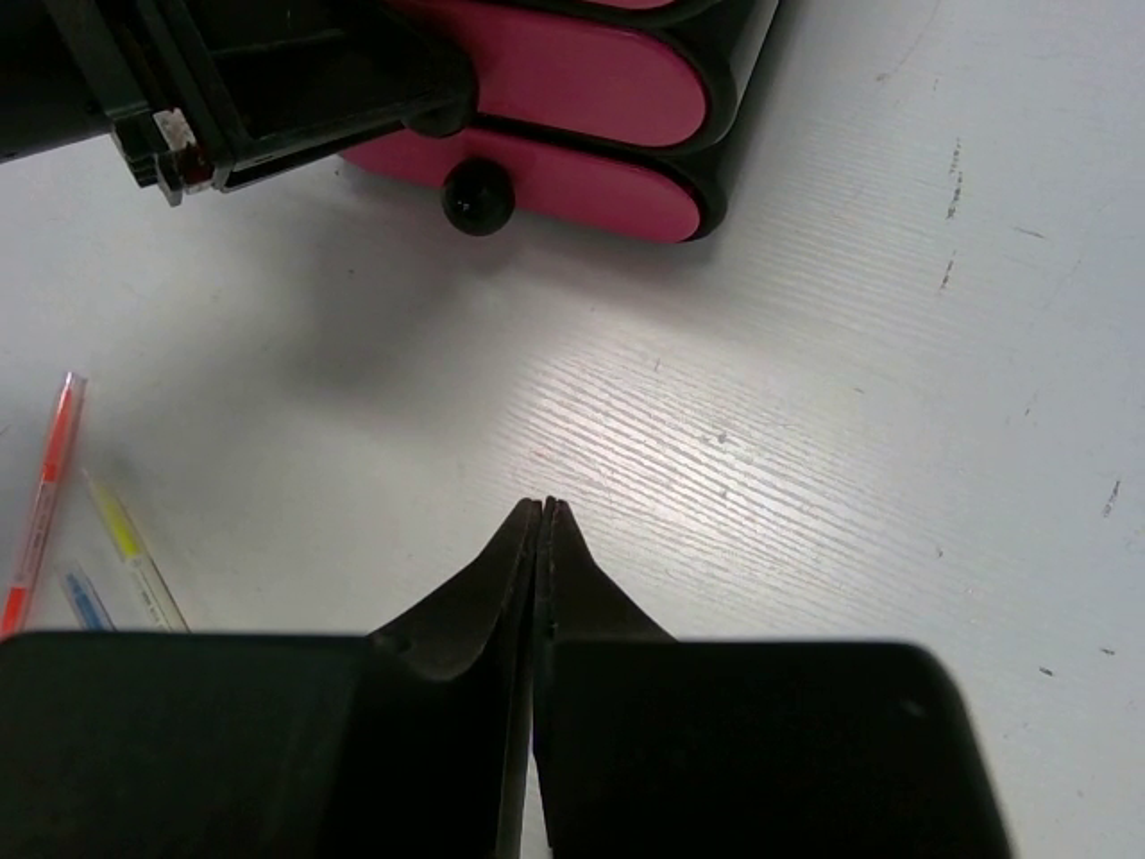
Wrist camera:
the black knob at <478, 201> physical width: 1 inch
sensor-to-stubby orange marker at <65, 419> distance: 13 inches
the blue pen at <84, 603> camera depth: 12 inches
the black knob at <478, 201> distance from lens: 11 inches
